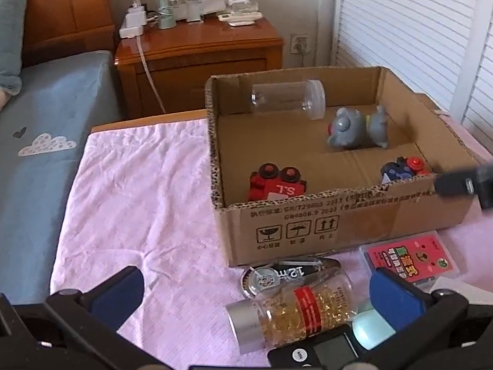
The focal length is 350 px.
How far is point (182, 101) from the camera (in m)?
0.986
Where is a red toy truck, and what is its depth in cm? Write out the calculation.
Pixel: (270, 183)
Edge pixels: (249, 183), (301, 179)
Apparent span = √((301 - 249)² + (183 - 179)²) = 52 px
True span ≈ 4.8 cm
Distance = focal length × true span / apparent span = 350 × 4.8 / 52 = 32.3 cm
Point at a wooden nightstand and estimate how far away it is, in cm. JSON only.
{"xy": [186, 54], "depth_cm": 89.3}
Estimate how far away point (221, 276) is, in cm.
30.1
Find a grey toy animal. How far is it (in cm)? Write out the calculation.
Pixel: (351, 130)
Edge pixels: (356, 109), (358, 148)
Apparent span = √((358 - 356)² + (148 - 109)²) = 39 px
True span ≈ 4.5 cm
Distance = focal length × true span / apparent span = 350 × 4.5 / 39 = 40.4 cm
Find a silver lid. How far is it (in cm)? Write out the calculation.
Pixel: (243, 318)
Edge pixels: (232, 330), (260, 322)
Apparent span = √((260 - 232)² + (330 - 322)²) = 29 px
True span ≈ 1.9 cm
Distance = focal length × true span / apparent span = 350 × 1.9 / 29 = 22.9 cm
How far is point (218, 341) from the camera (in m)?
0.257
